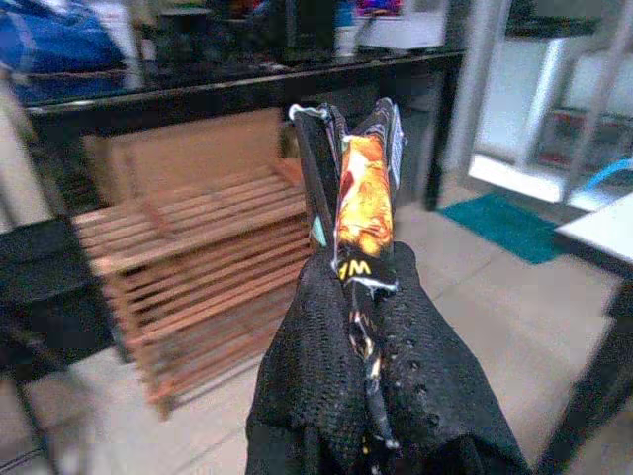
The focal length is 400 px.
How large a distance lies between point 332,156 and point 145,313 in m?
0.863

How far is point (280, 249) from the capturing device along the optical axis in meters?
1.061

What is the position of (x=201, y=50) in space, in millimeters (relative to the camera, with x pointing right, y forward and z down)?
(-322, 1083, -507)

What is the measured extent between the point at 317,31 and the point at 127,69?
1.692 ft

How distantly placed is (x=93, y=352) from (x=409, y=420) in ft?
4.045

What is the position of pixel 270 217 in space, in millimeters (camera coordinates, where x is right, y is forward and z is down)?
(-107, 868, -44)

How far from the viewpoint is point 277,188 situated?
0.976 metres

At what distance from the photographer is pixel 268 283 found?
37.50 inches

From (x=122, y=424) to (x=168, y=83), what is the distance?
793 mm

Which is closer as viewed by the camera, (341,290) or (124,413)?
(341,290)

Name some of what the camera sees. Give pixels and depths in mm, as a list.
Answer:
- crumpled orange-and-black snack wrapper (363,203): 83 mm

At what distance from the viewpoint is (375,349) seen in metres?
0.065

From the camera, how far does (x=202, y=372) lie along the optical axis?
94.3 cm

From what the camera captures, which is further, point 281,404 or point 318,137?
point 318,137

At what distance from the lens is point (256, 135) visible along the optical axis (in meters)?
1.090

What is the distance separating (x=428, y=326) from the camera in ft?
0.221

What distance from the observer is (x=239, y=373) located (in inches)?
40.53

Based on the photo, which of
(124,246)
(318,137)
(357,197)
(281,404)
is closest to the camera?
(281,404)
